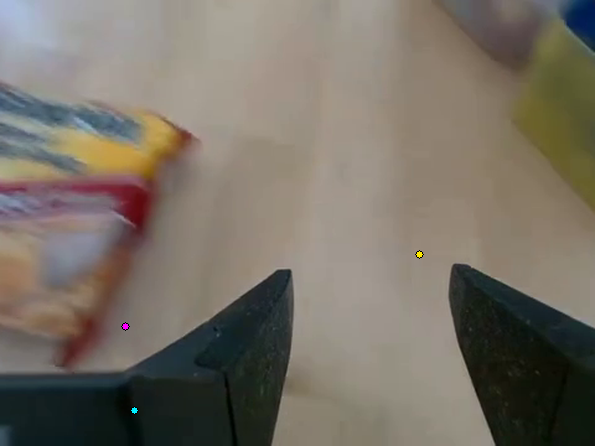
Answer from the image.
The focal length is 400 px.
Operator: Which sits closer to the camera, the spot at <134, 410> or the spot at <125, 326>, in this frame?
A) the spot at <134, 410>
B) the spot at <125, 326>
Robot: A
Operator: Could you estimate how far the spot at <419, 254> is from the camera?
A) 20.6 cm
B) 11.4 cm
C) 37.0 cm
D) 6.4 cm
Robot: A
